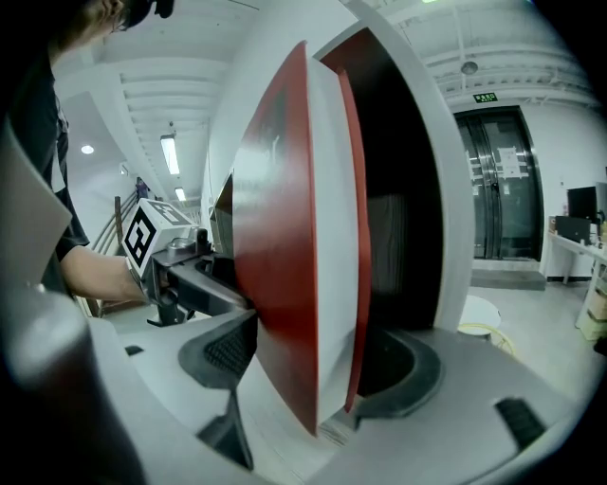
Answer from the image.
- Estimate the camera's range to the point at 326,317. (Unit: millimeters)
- 46 mm
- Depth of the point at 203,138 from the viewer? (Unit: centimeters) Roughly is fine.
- 176 cm
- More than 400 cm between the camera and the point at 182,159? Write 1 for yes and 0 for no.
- 0
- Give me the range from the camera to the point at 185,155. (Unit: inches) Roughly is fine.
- 77 in
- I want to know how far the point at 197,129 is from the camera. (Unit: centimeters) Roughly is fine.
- 152 cm
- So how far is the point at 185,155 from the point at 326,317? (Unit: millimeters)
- 3381 mm
